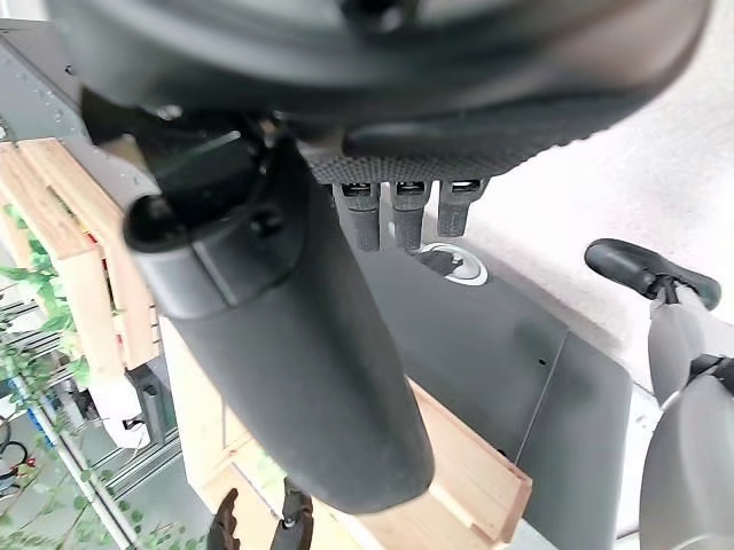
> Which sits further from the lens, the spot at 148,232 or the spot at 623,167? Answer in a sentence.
Between the spot at 623,167 and the spot at 148,232, the one lying at greater depth is the spot at 623,167.
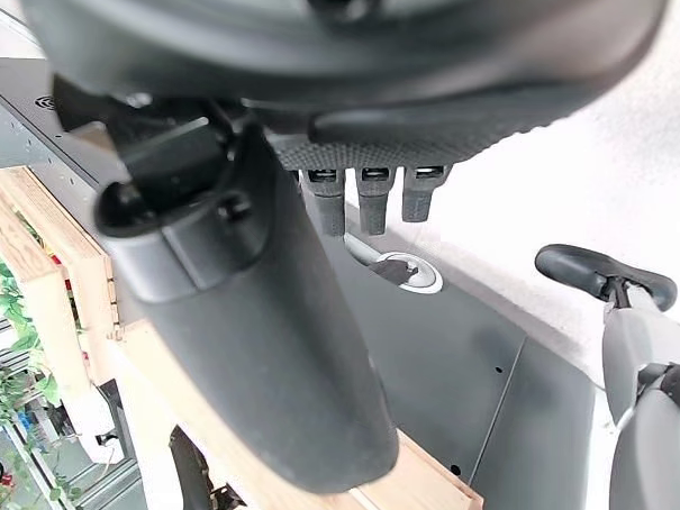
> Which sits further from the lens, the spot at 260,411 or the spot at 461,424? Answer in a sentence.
Between the spot at 461,424 and the spot at 260,411, the one lying at greater depth is the spot at 461,424.
